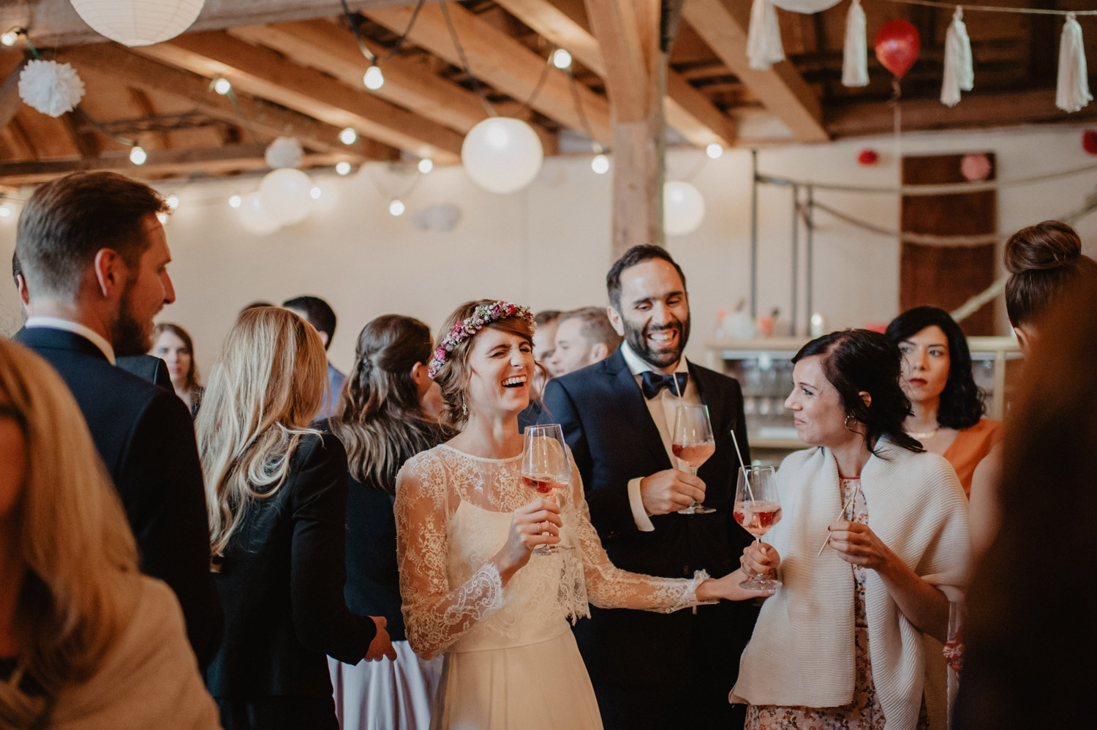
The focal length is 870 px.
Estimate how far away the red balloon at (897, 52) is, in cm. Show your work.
Opposite edges: (897, 18), (897, 78)
True size ≈ 31.2 cm
Size in the image = 78 - 18 = 60 px
Depth = focal length * true size / size in the image = 870 * 31.2 / 60 = 452.4 cm
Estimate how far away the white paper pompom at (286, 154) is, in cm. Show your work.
Opposite edges: (264, 152), (303, 152)
True size ≈ 31.6 cm
Size in the image = 303 - 264 = 39 px
Depth = focal length * true size / size in the image = 870 * 31.6 / 39 = 704.9 cm
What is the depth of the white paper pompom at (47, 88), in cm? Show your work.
Opposite edges: (18, 89), (85, 89)
True size ≈ 32.0 cm
Size in the image = 85 - 18 = 67 px
Depth = focal length * true size / size in the image = 870 * 32.0 / 67 = 415.5 cm
